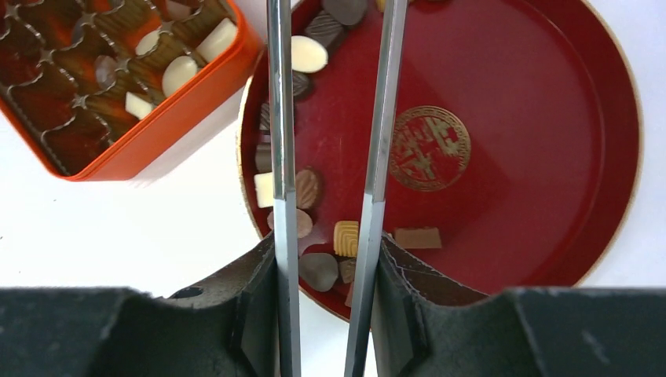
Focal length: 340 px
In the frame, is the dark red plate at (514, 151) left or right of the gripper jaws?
right
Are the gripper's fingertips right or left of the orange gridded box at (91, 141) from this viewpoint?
right
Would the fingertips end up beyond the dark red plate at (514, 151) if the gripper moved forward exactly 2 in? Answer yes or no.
no
